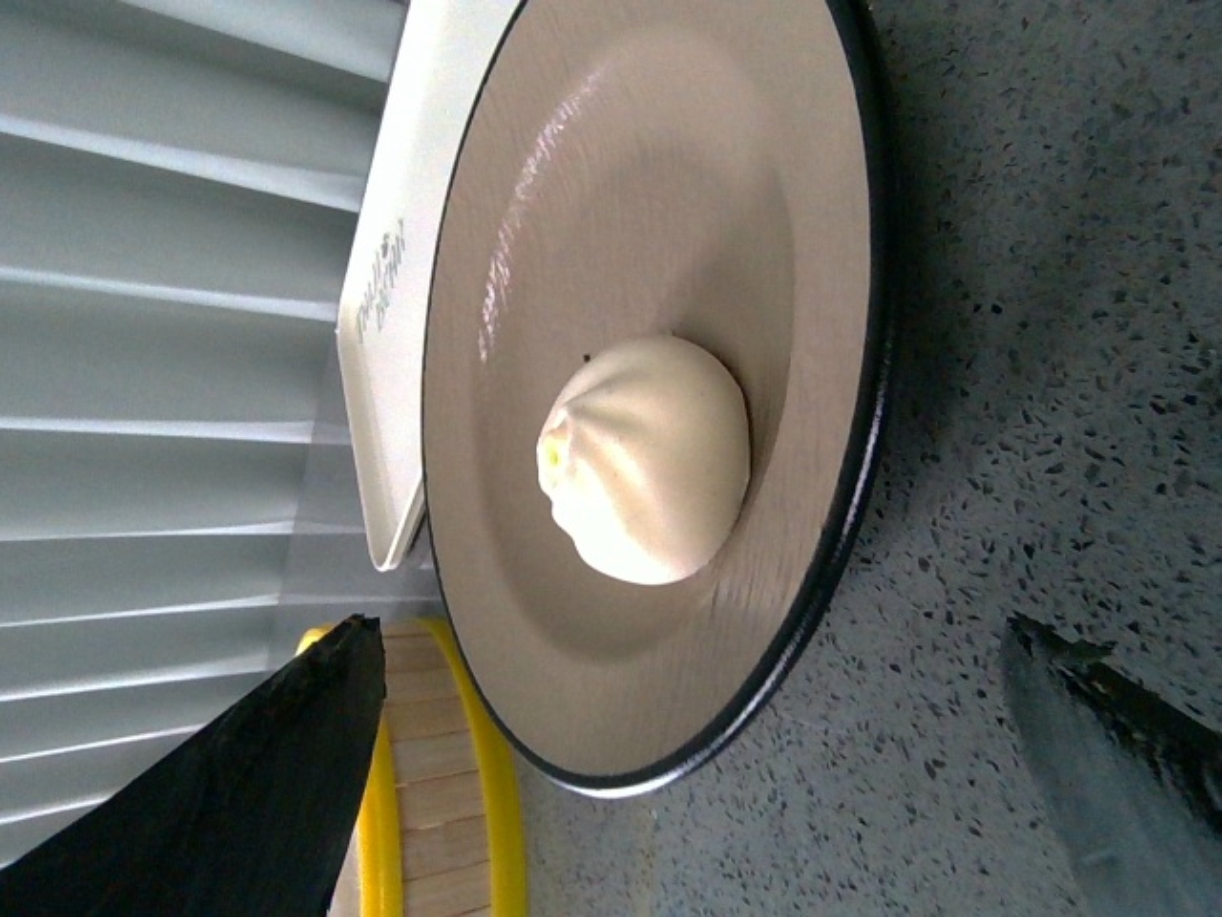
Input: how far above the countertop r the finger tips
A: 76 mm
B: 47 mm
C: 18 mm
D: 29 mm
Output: A
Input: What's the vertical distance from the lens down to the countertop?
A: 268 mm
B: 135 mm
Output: B
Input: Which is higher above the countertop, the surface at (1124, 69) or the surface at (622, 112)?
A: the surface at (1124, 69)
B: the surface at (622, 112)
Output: B
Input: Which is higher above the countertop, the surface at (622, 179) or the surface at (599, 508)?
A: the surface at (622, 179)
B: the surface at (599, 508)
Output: B
